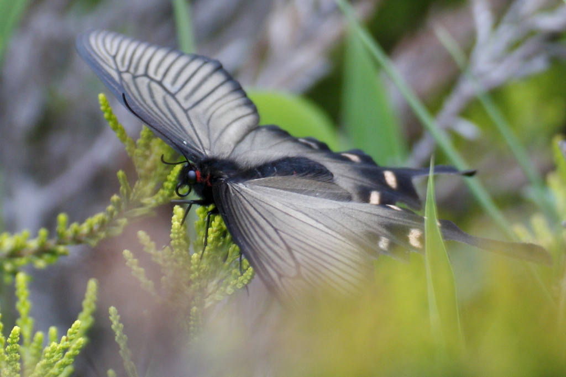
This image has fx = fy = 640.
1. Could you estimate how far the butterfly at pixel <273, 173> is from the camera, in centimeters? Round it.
10 cm
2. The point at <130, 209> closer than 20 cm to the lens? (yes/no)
Yes
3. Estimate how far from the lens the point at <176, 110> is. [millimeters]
99 mm
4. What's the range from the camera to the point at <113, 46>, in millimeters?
98 mm
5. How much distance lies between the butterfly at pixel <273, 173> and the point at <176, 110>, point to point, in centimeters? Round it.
2 cm
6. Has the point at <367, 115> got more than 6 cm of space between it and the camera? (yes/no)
Yes
